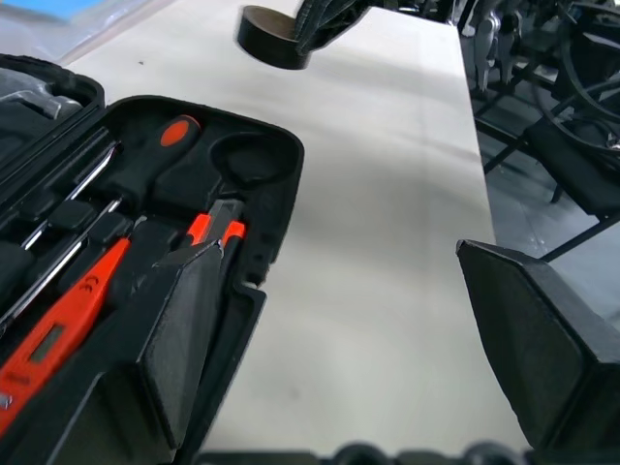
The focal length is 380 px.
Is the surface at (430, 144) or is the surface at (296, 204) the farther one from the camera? It would be the surface at (430, 144).
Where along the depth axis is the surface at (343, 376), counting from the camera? I'd estimate 18.2 cm.
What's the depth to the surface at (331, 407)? Estimated at 17.1 cm.
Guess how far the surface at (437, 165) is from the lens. I'd estimate 32.2 cm.
